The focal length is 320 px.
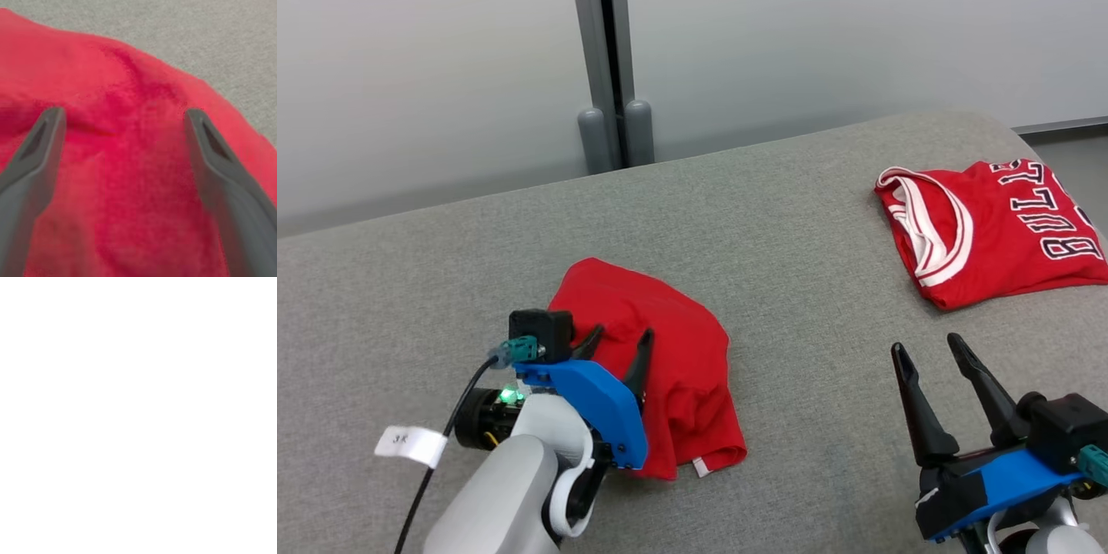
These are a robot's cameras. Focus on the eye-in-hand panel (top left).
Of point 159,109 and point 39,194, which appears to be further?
point 159,109

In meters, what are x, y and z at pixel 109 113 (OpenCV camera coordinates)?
(-0.011, -0.010, 0.123)

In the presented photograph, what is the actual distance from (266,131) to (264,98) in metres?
0.03

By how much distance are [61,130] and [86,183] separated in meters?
0.03

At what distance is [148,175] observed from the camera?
0.12 m

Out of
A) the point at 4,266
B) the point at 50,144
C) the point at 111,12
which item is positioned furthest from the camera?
the point at 111,12

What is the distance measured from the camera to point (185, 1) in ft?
0.93

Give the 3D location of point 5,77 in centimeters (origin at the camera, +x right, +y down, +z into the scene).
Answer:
(-5.4, -2.5, 12.6)

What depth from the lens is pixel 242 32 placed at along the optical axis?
0.28 meters

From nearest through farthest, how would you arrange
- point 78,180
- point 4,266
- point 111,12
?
point 4,266
point 78,180
point 111,12

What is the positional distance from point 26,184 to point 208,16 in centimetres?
25.6

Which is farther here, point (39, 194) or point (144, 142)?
point (144, 142)

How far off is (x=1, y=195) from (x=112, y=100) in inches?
2.42

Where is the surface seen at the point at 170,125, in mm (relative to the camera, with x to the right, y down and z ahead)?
(12, -5, 121)

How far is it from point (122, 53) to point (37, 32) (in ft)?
0.14

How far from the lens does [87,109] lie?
0.12m

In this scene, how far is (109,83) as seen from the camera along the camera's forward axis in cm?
12.4

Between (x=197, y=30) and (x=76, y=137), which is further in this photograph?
(x=197, y=30)

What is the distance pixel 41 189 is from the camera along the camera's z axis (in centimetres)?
8.2

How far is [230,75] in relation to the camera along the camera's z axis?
0.25 meters

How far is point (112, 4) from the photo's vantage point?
25.5 centimetres

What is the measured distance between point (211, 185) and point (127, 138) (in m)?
0.05

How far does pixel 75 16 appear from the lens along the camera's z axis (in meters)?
0.24
